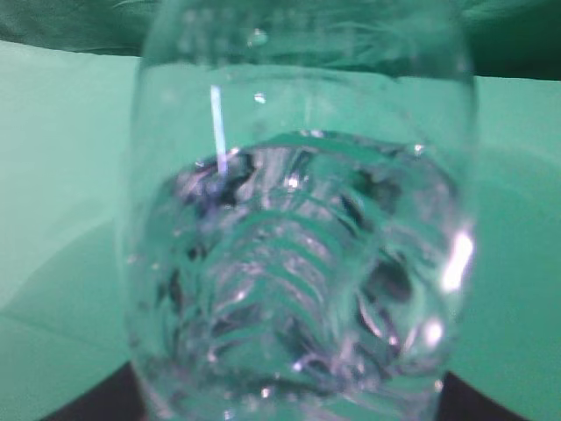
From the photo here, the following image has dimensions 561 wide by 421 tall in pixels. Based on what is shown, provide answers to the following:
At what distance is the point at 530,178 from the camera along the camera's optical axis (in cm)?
26.1

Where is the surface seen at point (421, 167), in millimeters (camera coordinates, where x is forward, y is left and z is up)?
(288, -93, 19)

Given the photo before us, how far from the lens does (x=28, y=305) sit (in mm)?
221

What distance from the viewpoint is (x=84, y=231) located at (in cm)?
26.6

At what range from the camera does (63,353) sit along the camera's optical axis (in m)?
0.196

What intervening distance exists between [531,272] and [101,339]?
0.665 ft

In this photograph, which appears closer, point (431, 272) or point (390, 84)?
point (431, 272)

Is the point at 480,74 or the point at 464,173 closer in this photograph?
the point at 464,173

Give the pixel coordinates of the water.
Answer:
(298, 254)

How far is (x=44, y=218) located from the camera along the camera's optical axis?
0.282 meters

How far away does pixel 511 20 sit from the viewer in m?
0.384

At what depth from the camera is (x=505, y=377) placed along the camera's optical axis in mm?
165

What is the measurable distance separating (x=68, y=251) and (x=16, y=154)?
156mm

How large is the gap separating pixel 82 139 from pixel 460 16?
0.356 metres

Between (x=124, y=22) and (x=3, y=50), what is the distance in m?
0.214

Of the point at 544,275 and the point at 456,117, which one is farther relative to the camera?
the point at 456,117

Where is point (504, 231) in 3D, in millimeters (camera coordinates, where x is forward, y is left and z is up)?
(228, -117, -19)

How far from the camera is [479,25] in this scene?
396 mm
